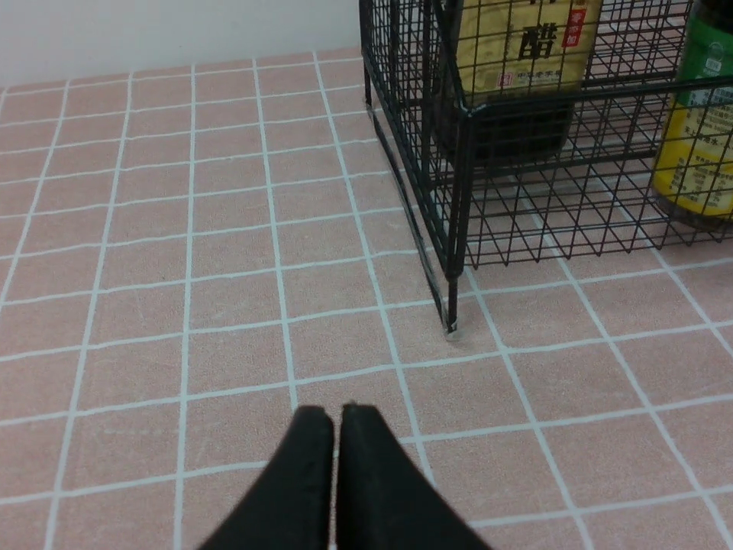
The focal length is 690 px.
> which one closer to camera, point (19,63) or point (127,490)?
point (127,490)
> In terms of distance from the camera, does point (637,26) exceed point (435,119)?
Yep
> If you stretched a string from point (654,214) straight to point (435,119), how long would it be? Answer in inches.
5.8
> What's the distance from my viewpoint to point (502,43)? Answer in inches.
12.4
